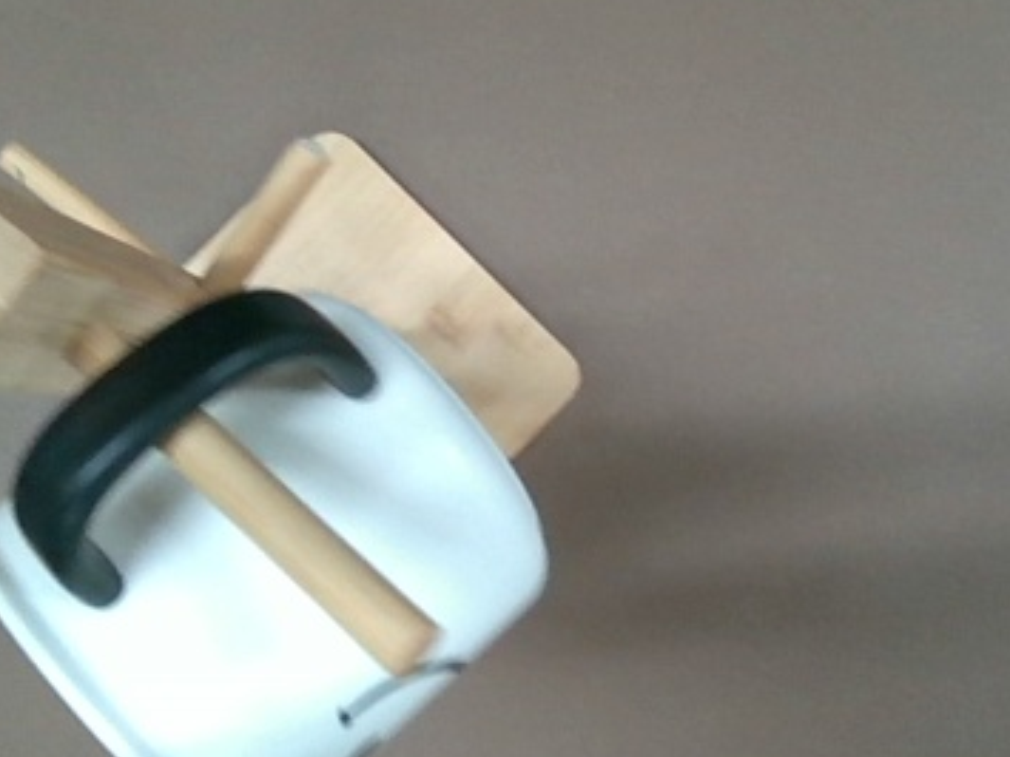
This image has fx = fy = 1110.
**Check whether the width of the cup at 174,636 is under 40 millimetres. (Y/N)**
N.

